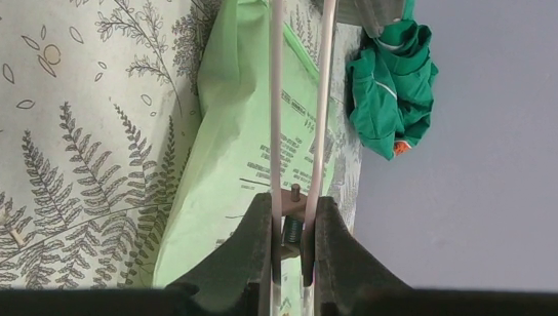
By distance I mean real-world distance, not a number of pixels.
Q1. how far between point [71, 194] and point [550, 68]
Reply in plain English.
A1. A straight line from point [71, 194] to point [550, 68] would be 35 in long.

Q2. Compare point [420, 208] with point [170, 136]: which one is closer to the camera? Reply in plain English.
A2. Of point [420, 208] and point [170, 136], the lower depth value goes to point [170, 136].

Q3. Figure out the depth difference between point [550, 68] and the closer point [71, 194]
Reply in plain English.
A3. The additional distance from the camera to point [550, 68], beyond point [71, 194], is 24 in.

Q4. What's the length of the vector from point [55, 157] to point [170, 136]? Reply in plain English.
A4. The estimated distance from point [170, 136] to point [55, 157] is 3 in.

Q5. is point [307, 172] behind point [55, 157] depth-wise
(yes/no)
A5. yes

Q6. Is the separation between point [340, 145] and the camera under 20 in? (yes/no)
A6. no

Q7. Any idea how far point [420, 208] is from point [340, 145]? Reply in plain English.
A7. distance from point [420, 208] to point [340, 145] is roughly 12 in

